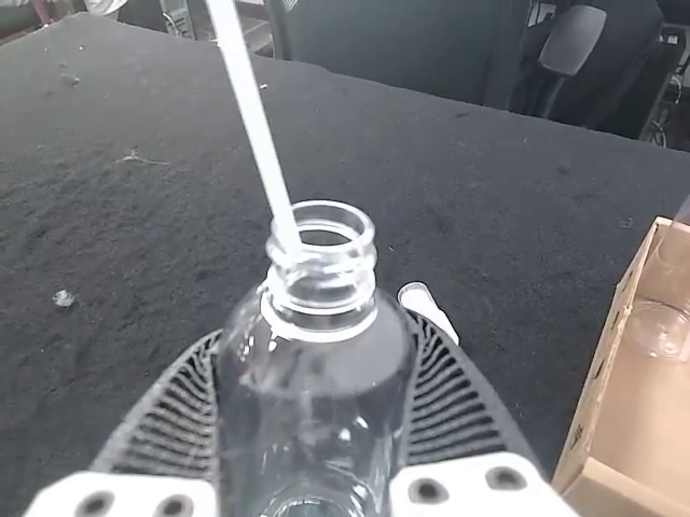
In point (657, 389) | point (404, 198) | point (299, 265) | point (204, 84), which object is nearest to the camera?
point (299, 265)

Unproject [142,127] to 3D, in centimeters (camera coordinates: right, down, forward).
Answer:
(-19.0, -12.3, 47.7)

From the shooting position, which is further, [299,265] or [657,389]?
[657,389]

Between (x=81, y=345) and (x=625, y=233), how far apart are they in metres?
0.363

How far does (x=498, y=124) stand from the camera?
0.445 metres

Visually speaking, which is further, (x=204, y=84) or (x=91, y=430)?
(x=204, y=84)

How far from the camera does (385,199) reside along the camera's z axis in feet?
1.226

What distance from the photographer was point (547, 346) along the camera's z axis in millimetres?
277

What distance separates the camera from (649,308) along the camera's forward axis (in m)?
0.281

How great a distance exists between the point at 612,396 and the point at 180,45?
1.958 feet

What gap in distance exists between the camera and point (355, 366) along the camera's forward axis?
0.101 metres

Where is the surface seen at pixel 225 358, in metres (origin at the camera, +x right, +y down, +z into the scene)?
(-0.025, 0.023, 0.110)

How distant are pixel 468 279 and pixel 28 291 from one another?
0.956ft

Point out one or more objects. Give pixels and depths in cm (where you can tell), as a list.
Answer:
- open bottle (319, 285): 9.8 cm
- thin white tube (253, 128)

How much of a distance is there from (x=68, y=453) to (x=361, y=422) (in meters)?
0.215

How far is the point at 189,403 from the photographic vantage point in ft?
0.329

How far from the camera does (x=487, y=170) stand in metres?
0.396

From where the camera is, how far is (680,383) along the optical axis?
0.256 meters
